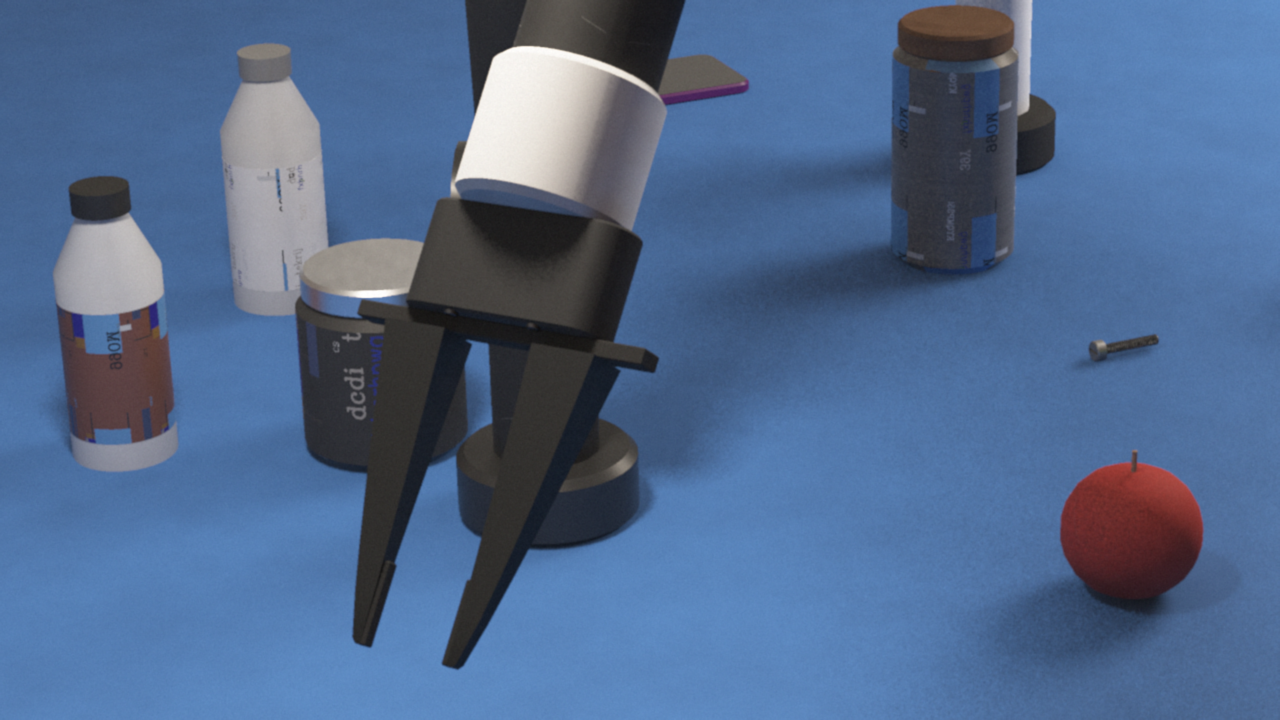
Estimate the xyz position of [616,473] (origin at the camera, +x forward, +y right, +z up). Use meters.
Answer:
(1.423, -0.011, -0.054)

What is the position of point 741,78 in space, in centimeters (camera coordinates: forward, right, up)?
(206.6, 7.1, 19.6)

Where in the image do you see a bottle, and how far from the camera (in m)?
[271,182], 1.673 m

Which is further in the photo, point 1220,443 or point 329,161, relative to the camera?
point 329,161

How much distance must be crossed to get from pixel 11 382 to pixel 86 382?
14.2 centimetres

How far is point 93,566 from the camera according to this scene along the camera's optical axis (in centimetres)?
141.7

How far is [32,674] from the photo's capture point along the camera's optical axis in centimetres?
132.1

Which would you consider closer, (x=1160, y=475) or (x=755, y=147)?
(x=1160, y=475)

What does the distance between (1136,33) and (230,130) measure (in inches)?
30.70

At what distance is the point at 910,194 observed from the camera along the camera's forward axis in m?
1.724

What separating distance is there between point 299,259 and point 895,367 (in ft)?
1.144

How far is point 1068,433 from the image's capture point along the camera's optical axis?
1.529 metres

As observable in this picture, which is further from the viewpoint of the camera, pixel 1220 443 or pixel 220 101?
pixel 220 101

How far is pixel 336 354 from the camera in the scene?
1.480 metres

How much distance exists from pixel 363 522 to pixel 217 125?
3.488ft

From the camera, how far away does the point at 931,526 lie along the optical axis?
4.705 ft

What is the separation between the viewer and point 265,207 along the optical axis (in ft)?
5.508

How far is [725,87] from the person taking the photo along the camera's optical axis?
6.734 feet

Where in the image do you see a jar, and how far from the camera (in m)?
(954, 139), 1.698 m
